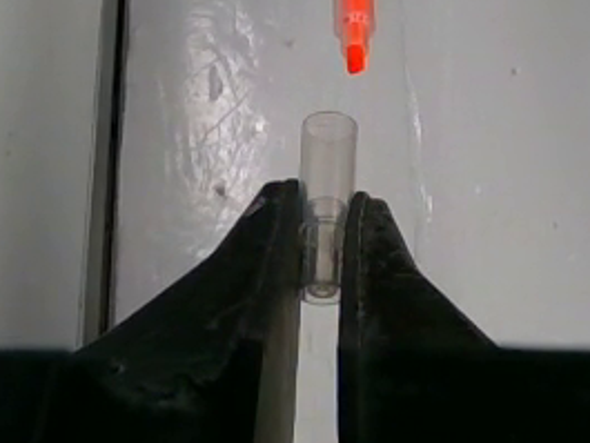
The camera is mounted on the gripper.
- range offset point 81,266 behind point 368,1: 208 millimetres
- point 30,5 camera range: 386 millimetres
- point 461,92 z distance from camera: 475 millimetres
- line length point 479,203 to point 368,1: 311 millimetres
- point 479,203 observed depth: 461 millimetres
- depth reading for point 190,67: 406 millimetres
